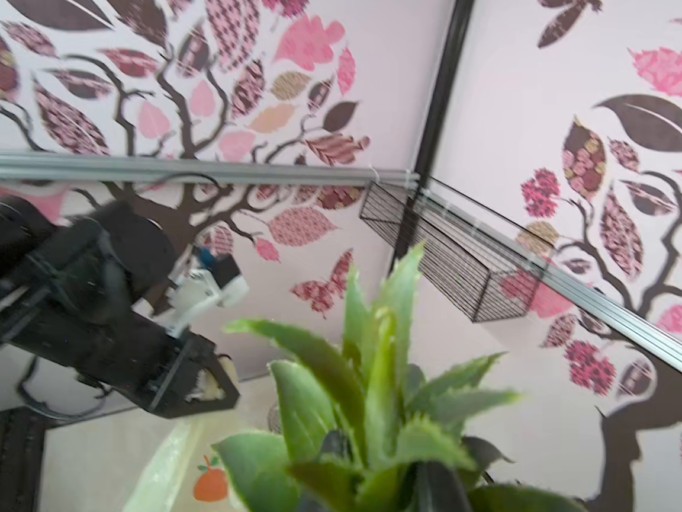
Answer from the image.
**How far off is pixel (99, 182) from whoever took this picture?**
67.2 cm

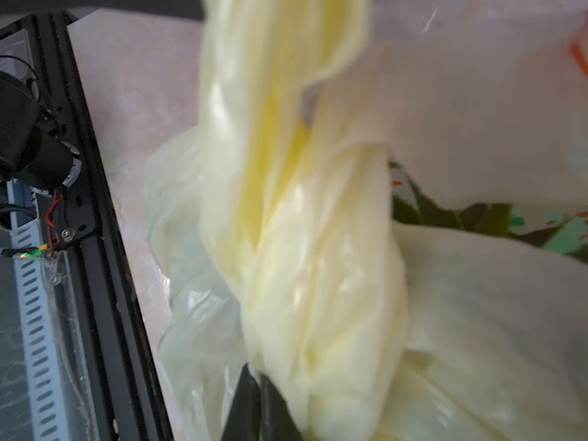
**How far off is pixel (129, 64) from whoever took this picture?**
40.4 cm

